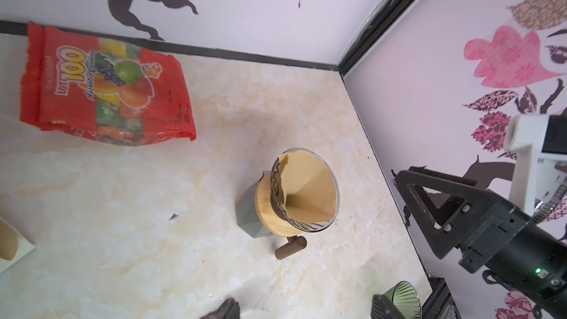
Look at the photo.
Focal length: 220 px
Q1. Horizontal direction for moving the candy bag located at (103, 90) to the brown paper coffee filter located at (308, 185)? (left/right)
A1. Right

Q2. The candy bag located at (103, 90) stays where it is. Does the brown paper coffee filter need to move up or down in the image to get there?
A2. Up

